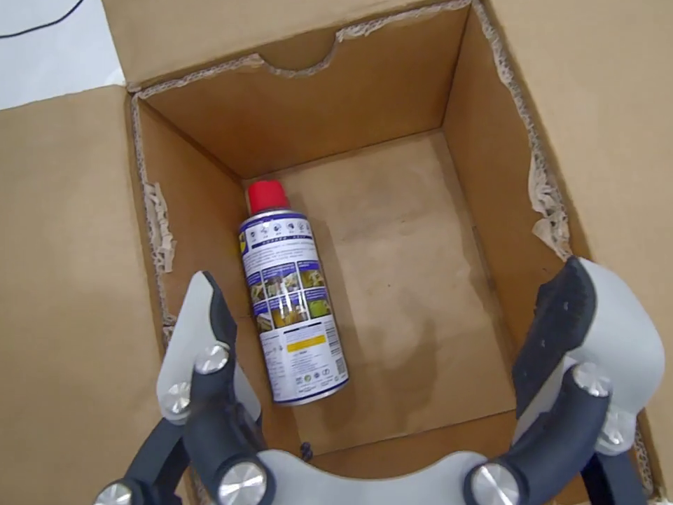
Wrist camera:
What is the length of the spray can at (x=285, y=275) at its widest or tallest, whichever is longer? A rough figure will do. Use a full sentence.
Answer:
The longest measurement of the spray can at (x=285, y=275) is around 193 millimeters.
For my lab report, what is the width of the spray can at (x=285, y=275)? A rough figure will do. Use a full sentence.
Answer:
Measured across, the spray can at (x=285, y=275) comes to 62 millimeters.
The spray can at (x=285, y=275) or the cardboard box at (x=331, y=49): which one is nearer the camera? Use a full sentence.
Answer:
Between the spray can at (x=285, y=275) and the cardboard box at (x=331, y=49), the lens is nearest to the cardboard box.
